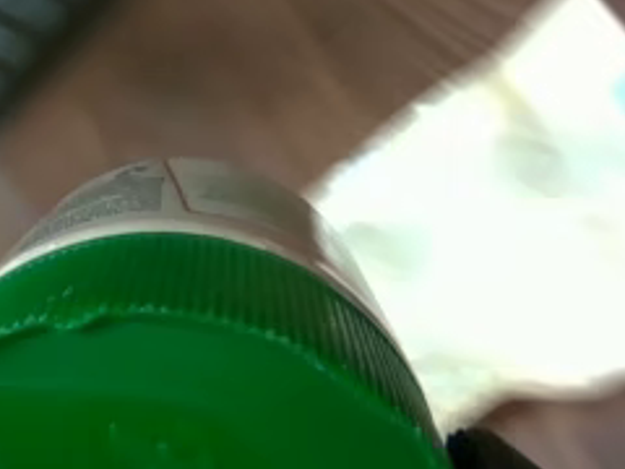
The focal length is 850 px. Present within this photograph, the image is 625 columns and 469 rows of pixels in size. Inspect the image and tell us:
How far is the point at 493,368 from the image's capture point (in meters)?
0.329

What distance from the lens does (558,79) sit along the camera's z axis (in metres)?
0.360

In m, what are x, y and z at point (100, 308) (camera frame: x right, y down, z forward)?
(-0.018, 0.006, 0.071)

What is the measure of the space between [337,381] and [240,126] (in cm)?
42.2

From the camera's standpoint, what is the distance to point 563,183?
33.5 centimetres

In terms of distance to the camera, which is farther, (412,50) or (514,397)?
(412,50)

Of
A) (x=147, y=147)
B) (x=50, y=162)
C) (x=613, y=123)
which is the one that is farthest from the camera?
(x=50, y=162)

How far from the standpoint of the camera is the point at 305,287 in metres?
0.090

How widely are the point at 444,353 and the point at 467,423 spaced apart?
3.4cm

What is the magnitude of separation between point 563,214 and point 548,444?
84 millimetres

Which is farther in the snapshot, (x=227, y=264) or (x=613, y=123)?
(x=613, y=123)

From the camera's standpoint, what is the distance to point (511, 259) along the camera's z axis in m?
0.332

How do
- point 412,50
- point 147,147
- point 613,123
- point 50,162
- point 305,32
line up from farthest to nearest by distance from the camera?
point 50,162, point 147,147, point 305,32, point 412,50, point 613,123

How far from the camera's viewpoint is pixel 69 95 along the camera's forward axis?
61.3 centimetres

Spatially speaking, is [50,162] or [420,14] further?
[50,162]

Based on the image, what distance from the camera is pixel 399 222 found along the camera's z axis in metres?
0.373

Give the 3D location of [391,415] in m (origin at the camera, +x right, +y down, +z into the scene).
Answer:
(0.006, 0.015, 0.076)

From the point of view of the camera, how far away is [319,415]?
0.075 meters

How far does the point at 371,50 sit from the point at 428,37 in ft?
0.109

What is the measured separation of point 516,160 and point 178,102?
248 mm

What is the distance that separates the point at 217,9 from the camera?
53.6 centimetres

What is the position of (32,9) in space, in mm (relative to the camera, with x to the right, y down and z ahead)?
(-199, -160, 570)

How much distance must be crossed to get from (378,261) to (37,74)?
0.372 m
